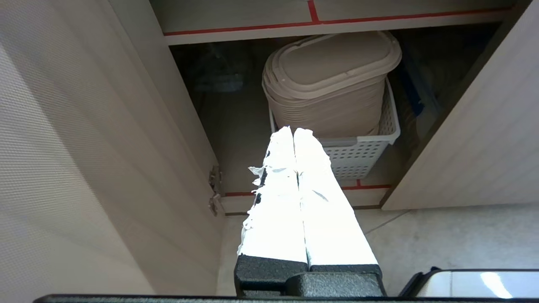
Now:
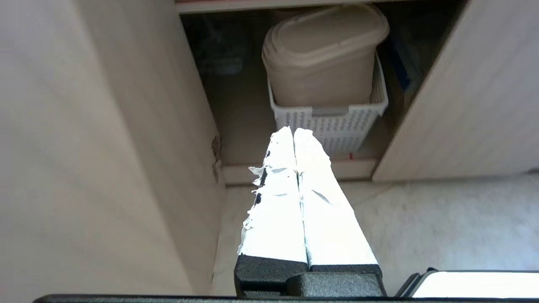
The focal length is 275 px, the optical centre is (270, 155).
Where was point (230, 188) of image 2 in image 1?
[230, 217]
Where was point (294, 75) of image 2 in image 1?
[298, 107]
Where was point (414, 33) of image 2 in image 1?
[426, 52]
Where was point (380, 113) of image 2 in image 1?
[391, 142]
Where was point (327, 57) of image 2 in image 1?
[334, 88]
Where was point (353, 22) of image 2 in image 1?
[362, 48]
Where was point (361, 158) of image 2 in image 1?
[370, 187]
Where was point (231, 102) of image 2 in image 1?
[231, 124]
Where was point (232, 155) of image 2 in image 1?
[231, 184]
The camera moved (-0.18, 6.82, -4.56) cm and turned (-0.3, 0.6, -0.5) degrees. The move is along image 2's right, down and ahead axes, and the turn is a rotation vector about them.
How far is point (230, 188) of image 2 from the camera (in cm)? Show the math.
Same point in image 1: (230, 217)
Lens distortion: small
Without the rotation = (230, 217) rotated by (0.3, -0.6, 0.5) degrees = (227, 215)
Parallax in y = 215 - 188 = 27 px
Pixels from centre = 215 - 155 = 60 px
Depth = (focal length × move down - pixels from centre × move ahead) / parallax = (275 × 6.82 - 60 × (-4.56)) / 27 = (1875.5 - (-273.6)) / 27 = 2149.1 / 27 = 79.6 cm
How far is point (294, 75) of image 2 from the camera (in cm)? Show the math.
Same point in image 1: (298, 107)
Lens distortion: small
Without the rotation = (298, 107) rotated by (0.3, -0.6, 0.5) degrees = (296, 106)
Parallax in y = 106 - 75 = 31 px
Pixels from centre = 106 - 155 = -49 px
Depth = (focal length × move down - pixels from centre × move ahead) / parallax = (275 × 6.82 - (-49) × (-4.56)) / 31 = (1875.5 - 223.44) / 31 = 1652.06 / 31 = 53.3 cm
